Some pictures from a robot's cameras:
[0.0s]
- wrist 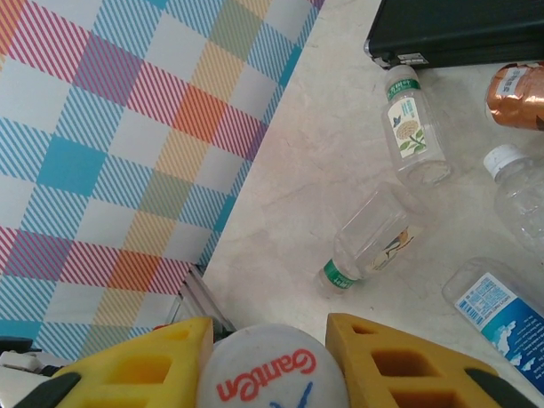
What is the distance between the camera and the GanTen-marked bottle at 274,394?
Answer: Around 6.8 centimetres.
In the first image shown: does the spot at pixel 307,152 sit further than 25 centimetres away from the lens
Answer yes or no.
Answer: Yes.
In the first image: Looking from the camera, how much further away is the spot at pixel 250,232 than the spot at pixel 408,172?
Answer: Around 27.8 centimetres.
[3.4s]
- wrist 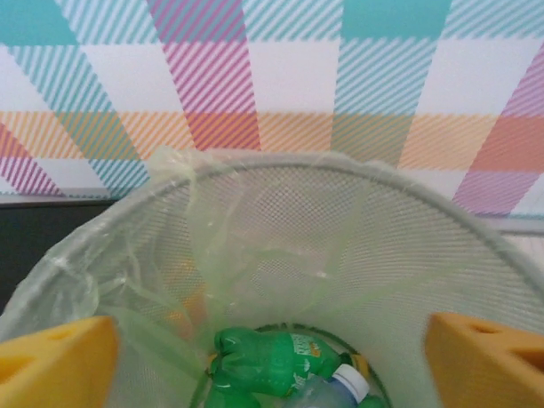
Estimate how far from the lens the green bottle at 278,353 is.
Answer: Around 33.5 centimetres.
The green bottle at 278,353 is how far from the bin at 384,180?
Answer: Around 21.9 centimetres.
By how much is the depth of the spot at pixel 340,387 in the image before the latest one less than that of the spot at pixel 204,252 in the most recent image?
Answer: 16.8 centimetres.
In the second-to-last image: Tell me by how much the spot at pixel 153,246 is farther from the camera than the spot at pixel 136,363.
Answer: Around 64.5 centimetres.
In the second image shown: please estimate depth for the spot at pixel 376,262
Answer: Around 24.1 centimetres.
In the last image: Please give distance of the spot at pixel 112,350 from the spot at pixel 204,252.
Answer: Around 14.7 centimetres.
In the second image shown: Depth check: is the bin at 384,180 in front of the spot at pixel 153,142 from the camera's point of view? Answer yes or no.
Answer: Yes.
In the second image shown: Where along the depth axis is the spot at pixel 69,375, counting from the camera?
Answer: Around 7.2 centimetres.
